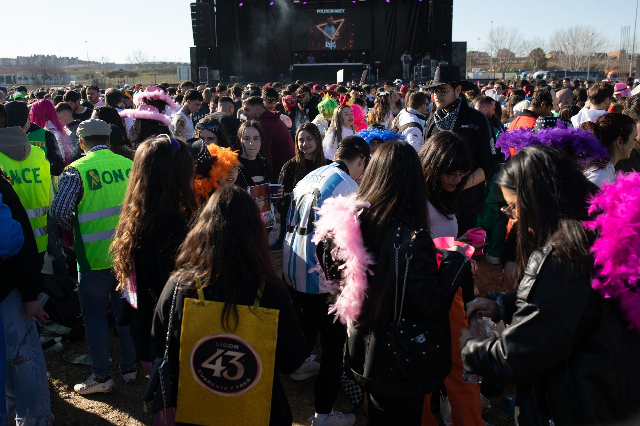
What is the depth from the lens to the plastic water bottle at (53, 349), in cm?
406.2
